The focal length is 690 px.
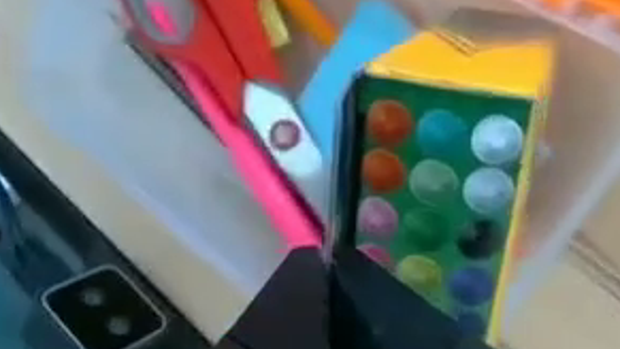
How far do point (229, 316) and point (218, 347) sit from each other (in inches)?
9.37

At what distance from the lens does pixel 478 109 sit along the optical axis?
0.359 ft

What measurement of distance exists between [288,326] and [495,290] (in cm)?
4.9

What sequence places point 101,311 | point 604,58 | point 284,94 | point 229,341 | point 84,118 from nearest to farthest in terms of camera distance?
point 229,341
point 604,58
point 284,94
point 101,311
point 84,118

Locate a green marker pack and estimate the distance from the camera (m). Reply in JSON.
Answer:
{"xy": [437, 177], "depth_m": 0.111}

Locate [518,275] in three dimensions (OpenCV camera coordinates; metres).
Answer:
(0.071, 0.034, 0.240)

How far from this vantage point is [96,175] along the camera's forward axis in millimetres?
328

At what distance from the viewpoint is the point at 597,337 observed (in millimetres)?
232

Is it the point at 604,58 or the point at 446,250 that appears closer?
the point at 446,250

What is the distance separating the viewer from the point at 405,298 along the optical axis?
85 millimetres

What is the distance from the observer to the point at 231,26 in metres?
0.252

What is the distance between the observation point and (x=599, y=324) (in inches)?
9.07

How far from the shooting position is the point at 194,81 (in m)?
0.263

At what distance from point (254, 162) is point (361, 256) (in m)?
0.158

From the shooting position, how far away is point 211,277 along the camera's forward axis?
304 millimetres

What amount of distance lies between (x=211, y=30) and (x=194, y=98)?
2.8cm

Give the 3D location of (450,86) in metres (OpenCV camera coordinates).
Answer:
(0.022, -0.014, 0.109)

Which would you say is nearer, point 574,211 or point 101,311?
point 574,211
